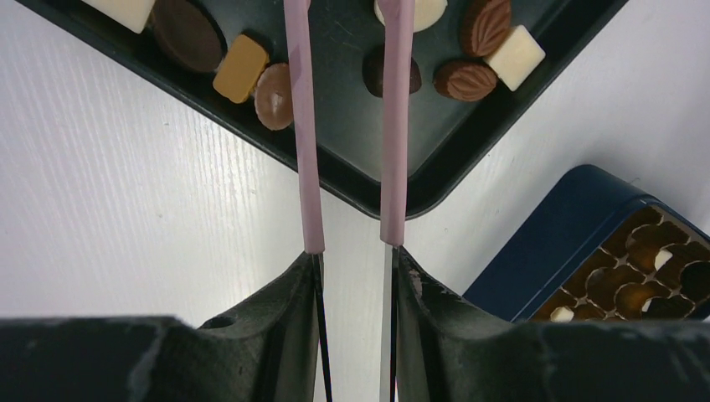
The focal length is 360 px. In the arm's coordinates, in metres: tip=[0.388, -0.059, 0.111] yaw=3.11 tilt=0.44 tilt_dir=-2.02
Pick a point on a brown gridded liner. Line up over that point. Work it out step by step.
Brown gridded liner: at (642, 278)
Where the gripper would land: (331, 170)
Error right in the picture ≈ 0.244 m
Error up in the picture ≈ -0.103 m
Picture right, in the arm's axes = (cos(yaw), sin(yaw)) = (cos(3.11), sin(3.11)) = (-1.000, 0.032)
Picture up, in the arm's axes = (-sin(yaw), cos(yaw)) = (-0.032, -1.000)
Move = error right × picture right + error up × picture up = 0.244 × (-1.000, 0.032) + (-0.103) × (-0.032, -1.000) = (-0.241, 0.111) m
New position = tip + move = (0.388, -0.059) + (-0.241, 0.111) = (0.147, 0.052) m
Length of the move = √((-0.241)² + 0.111²) = 0.265 m
Lined up before the move (within 0.02 m)? 0.265 ≥ 0.02, so no
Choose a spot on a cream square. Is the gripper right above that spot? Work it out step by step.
Cream square: at (513, 60)
Where the gripper would land: (331, 170)
Error right in the picture ≈ 0.108 m
Error up in the picture ≈ 0.061 m
Picture right, in the arm's axes = (cos(yaw), sin(yaw)) = (cos(3.11), sin(3.11)) = (-1.000, 0.032)
Picture up, in the arm's axes = (-sin(yaw), cos(yaw)) = (-0.032, -1.000)
Move = error right × picture right + error up × picture up = 0.108 × (-1.000, 0.032) + 0.061 × (-0.032, -1.000) = (-0.110, -0.058) m
New position = tip + move = (0.388, -0.059) + (-0.110, -0.058) = (0.278, -0.117) m
Length of the move = √((-0.110)² + (-0.058)²) = 0.124 m
Lined up (within 0.02 m)? 0.124 ≥ 0.02, so no
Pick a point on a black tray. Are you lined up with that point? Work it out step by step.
Black tray: at (457, 129)
Where the gripper would land: (331, 170)
Error right in the picture ≈ 0.086 m
Error up in the picture ≈ 0.018 m
Picture right, in the arm's axes = (cos(yaw), sin(yaw)) = (cos(3.11), sin(3.11)) = (-1.000, 0.032)
Picture up, in the arm's axes = (-sin(yaw), cos(yaw)) = (-0.032, -1.000)
Move = error right × picture right + error up × picture up = 0.086 × (-1.000, 0.032) + 0.018 × (-0.032, -1.000) = (-0.087, -0.015) m
New position = tip + move = (0.388, -0.059) + (-0.087, -0.015) = (0.301, -0.074) m
Length of the move = √((-0.087)² + (-0.015)²) = 0.088 m
Lined up (within 0.02 m)? 0.088 ≥ 0.02, so no
